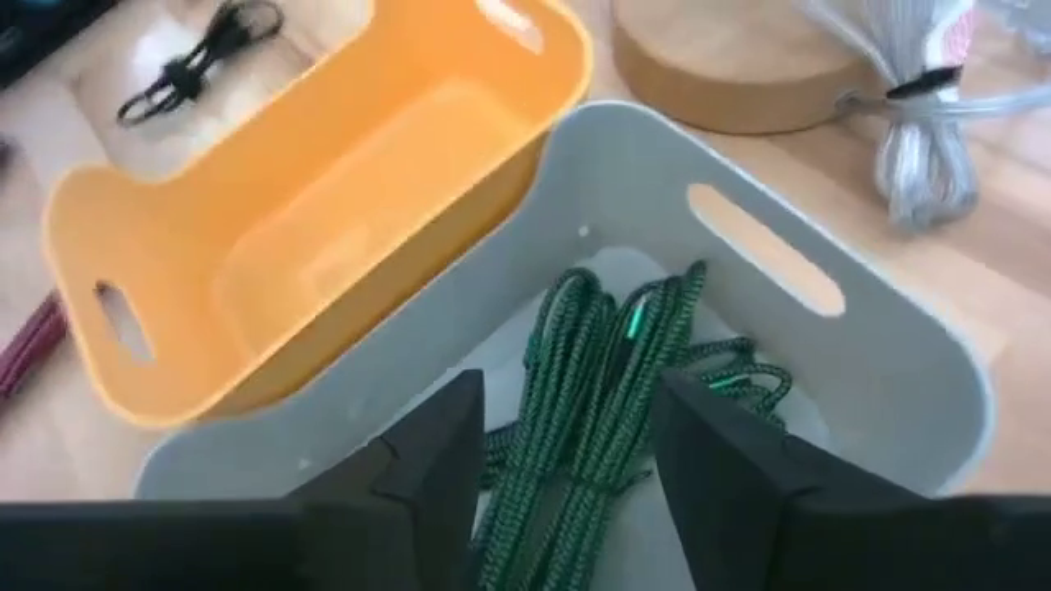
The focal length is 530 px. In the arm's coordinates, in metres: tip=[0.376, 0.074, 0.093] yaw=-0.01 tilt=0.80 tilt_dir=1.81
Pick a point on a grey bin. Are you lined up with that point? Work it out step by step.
Grey bin: pixel (889, 403)
Going straight down, the gripper lands at: (609, 440)
Offset right in the image ≈ 0.076 m
Offset up in the image ≈ 0.004 m
Image right, in the arm's axes = (cos(yaw), sin(yaw)) = (cos(-0.01), sin(-0.01)) = (1.000, -0.010)
Image up, in the arm's axes = (-sin(yaw), cos(yaw)) = (0.010, 1.000)
Move = offset right × image right + offset up × image up = 0.076 × (1.000, -0.010) + 0.004 × (0.010, 1.000) = (0.076, 0.003) m
Goal = tip + move = (0.376, 0.074) + (0.076, 0.003) = (0.452, 0.077) m
Length of the move = √(0.076² + 0.003²) = 0.076 m
Lined up (within 0.02 m)? 0.076 ≥ 0.02, so no
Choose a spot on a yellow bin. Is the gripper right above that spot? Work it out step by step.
Yellow bin: pixel (260, 253)
Going straight down, the gripper lands at: (609, 440)
Offset right in the image ≈ -0.174 m
Offset up in the image ≈ 0.103 m
Image right, in the arm's axes = (cos(yaw), sin(yaw)) = (cos(-0.01), sin(-0.01)) = (1.000, -0.010)
Image up, in the arm's axes = (-sin(yaw), cos(yaw)) = (0.010, 1.000)
Move = offset right × image right + offset up × image up = -0.174 × (1.000, -0.010) + 0.103 × (0.010, 1.000) = (-0.173, 0.105) m
Goal = tip + move = (0.376, 0.074) + (-0.173, 0.105) = (0.203, 0.179) m
Length of the move = √((-0.173)² + 0.105²) = 0.202 m
Lined up (within 0.02 m)? 0.202 ≥ 0.02, so no
